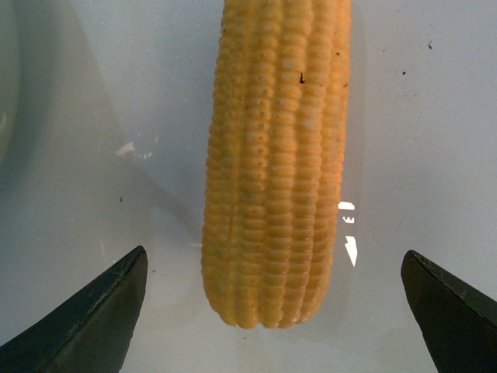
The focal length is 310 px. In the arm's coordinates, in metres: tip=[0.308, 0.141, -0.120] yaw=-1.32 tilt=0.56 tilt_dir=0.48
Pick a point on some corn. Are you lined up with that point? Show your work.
Corn: pixel (276, 140)
Spot straight below the gripper: (272, 259)
Gap right in the image ≈ 0.001 m
Gap up in the image ≈ 0.038 m
Image right, in the arm's axes = (cos(yaw), sin(yaw)) = (cos(-1.32), sin(-1.32)) = (0.248, -0.969)
Image up, in the arm's axes = (-sin(yaw), cos(yaw)) = (0.969, 0.248)
Move = gap right × image right + gap up × image up = 0.001 × (0.248, -0.969) + 0.038 × (0.969, 0.248) = (0.037, 0.008) m
New position = tip + move = (0.308, 0.141) + (0.037, 0.008) = (0.345, 0.149) m
Distance to move = √(0.037² + 0.008²) = 0.038 m
Lined up (within 0.02 m)? 0.038 ≥ 0.02, so no
